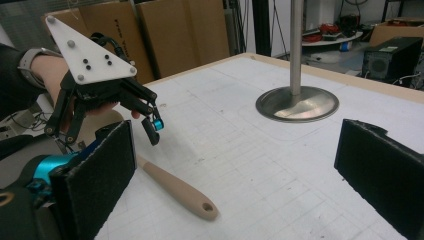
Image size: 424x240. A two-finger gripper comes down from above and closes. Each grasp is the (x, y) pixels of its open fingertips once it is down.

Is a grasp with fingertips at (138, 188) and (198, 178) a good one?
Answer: No

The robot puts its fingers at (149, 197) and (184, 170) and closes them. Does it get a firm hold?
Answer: Yes

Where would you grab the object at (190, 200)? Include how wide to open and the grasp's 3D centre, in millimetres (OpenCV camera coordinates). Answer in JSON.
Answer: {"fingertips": [[154, 192], [178, 174]], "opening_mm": 39, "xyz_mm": [-57, 82, 282]}

